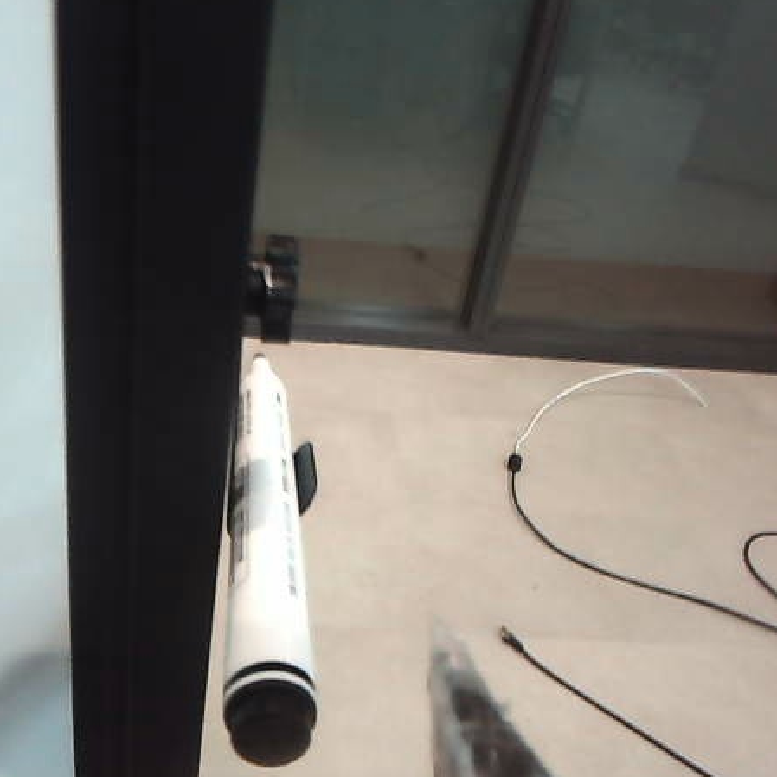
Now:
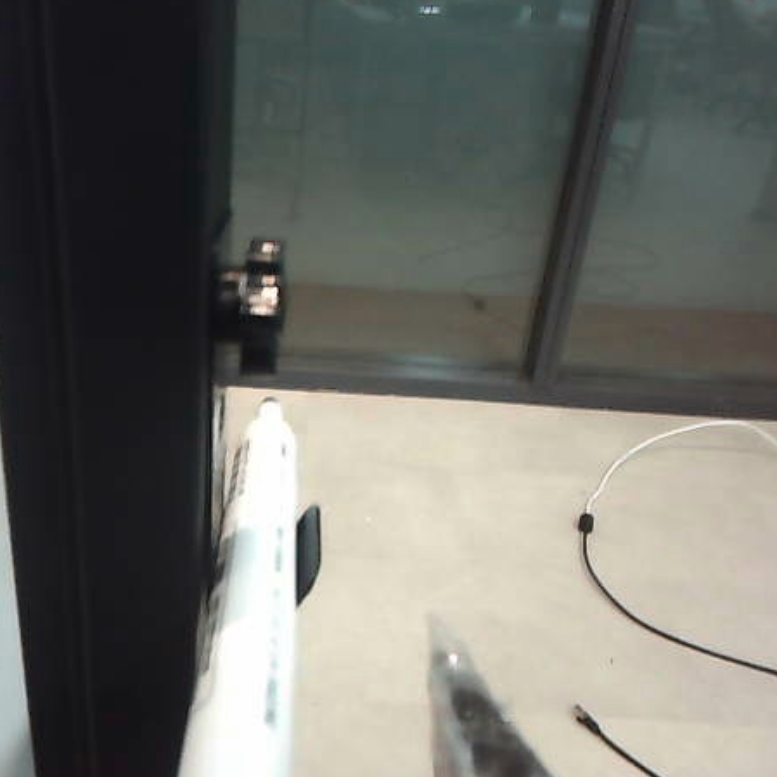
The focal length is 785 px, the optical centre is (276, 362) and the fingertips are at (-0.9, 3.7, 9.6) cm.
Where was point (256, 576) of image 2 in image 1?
[272, 495]
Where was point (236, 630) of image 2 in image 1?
[260, 533]
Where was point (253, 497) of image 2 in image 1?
[259, 435]
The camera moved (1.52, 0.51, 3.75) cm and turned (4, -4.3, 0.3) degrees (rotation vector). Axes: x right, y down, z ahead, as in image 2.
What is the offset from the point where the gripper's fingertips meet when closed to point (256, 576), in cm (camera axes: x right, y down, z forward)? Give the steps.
Same point in image 1: (272, 495)
Lens distortion: small
With the camera's turn undone = (272, 495) rotated by (-4, 4.3, -0.3) degrees = (332, 552)
Shift in x = 332 - 256 = 76 px
Pixels from centre = 332 - 276 = 56 px
Depth = (focal length * move right - pixels from centre * move ahead) / shift = (785 * 1.52 - 56 * 3.75) / 76 = (1193.2 - 210) / 76 = 983.2 / 76 = 12.9 cm
Right of the camera = (x - centre x) * depth / focal length = (256 - 276) * 12.9 / 785 = -0.3 cm
Down from the camera = (y - centre y) * depth / focal length = (576 - 362) * 12.9 / 785 = 3.5 cm
From the fingertips = (right, down, depth) - fingertips = (-0.3, 3.5, 12.9) - (-0.9, 3.7, 9.6) = (0.6, -0.2, 3.3) cm
Is that point where the fingertips would close? no
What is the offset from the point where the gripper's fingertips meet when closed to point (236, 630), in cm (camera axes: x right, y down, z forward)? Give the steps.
Same point in image 1: (260, 533)
Lens distortion: small
With the camera's turn undone = (260, 533) rotated by (-4, 4.3, -0.3) degrees = (320, 592)
Shift in x = 320 - 236 = 84 px
Pixels from centre = 320 - 276 = 44 px
Depth = (focal length * move right - pixels from centre * move ahead) / shift = (785 * 1.52 - 44 * 3.75) / 84 = (1193.2 - 165) / 84 = 1028.2 / 84 = 12.2 cm
Right of the camera = (x - centre x) * depth / focal length = (236 - 276) * 12.2 / 785 = -0.6 cm
Down from the camera = (y - centre y) * depth / focal length = (630 - 362) * 12.2 / 785 = 4.2 cm
From the fingertips = (right, down, depth) - fingertips = (-0.6, 4.2, 12.2) - (-0.9, 3.7, 9.6) = (0.3, 0.5, 2.6) cm
Is that point where the fingertips would close? no
